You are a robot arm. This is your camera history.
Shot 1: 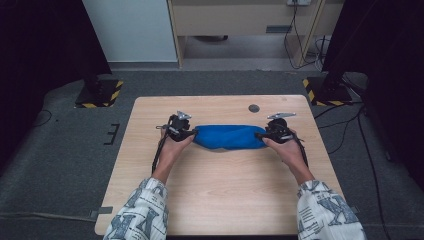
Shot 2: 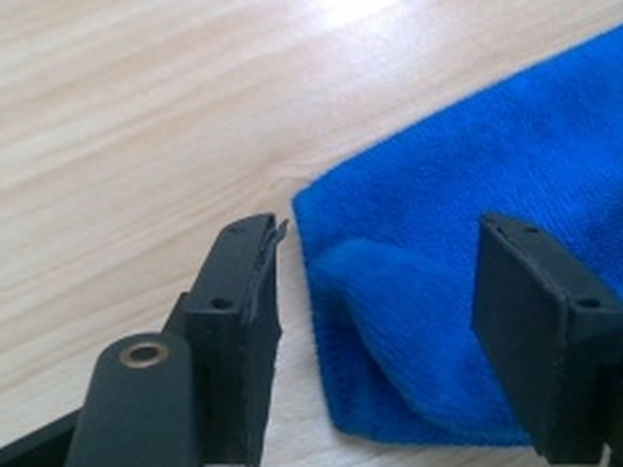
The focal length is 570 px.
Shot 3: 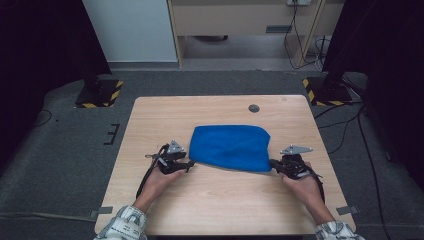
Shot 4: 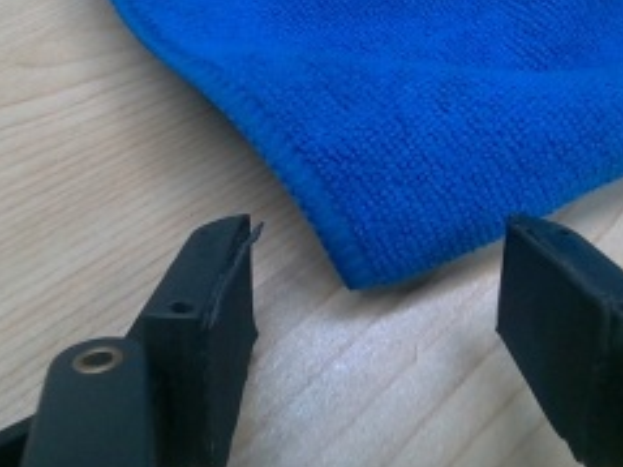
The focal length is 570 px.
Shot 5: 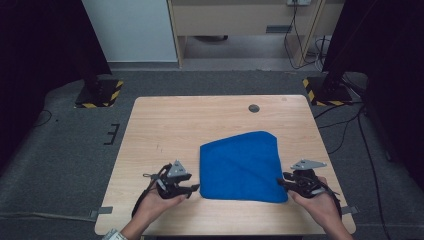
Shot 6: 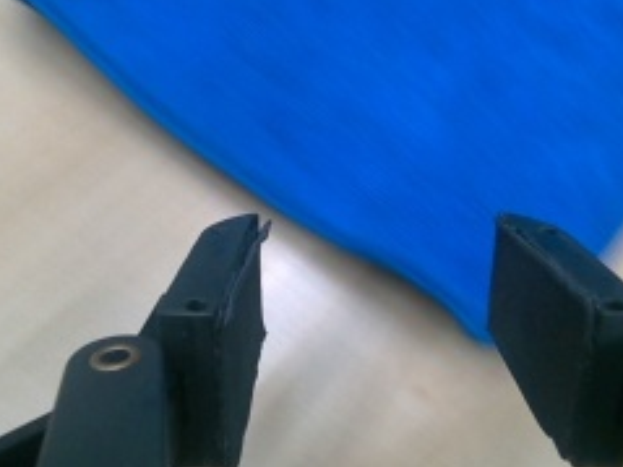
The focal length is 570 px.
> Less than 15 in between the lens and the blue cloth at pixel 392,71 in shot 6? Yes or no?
yes
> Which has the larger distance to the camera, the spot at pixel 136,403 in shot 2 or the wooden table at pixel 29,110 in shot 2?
It would be the wooden table at pixel 29,110 in shot 2.
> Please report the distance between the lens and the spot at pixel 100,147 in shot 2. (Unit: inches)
About 7.5 in.
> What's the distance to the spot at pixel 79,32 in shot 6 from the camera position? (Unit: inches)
I'd say 7.2 in.
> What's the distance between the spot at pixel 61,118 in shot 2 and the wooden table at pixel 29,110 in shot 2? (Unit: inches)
It comes to 0.5 in.
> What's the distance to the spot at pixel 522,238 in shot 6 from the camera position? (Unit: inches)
I'd say 3.5 in.
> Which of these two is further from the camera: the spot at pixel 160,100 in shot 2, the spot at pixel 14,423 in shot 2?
The farther one is the spot at pixel 160,100 in shot 2.
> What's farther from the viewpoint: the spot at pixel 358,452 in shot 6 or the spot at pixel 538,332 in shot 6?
Probably the spot at pixel 358,452 in shot 6.
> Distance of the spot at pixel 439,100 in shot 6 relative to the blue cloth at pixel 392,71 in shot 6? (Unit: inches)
Around 0.7 in.
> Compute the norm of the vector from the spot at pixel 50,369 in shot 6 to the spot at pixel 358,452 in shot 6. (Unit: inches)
roughly 3.1 in
